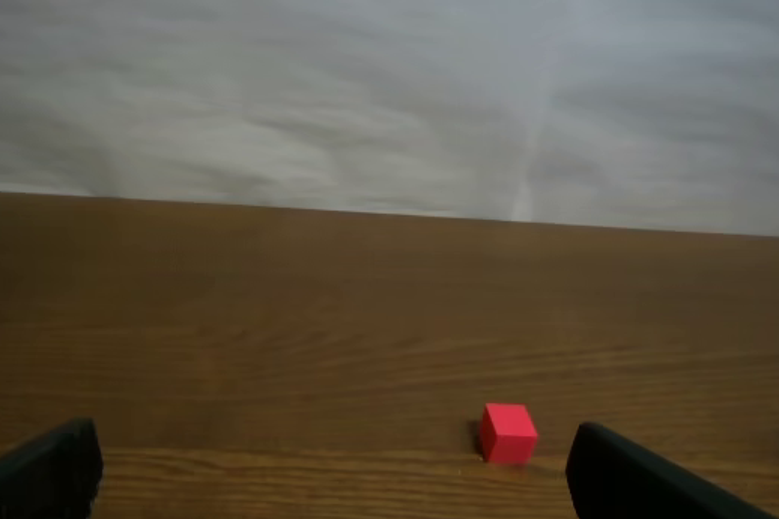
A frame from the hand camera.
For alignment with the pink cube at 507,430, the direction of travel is right.
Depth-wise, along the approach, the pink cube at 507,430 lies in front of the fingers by 0.16m.
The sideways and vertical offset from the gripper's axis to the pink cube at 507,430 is 0.11m right and 0.15m down.
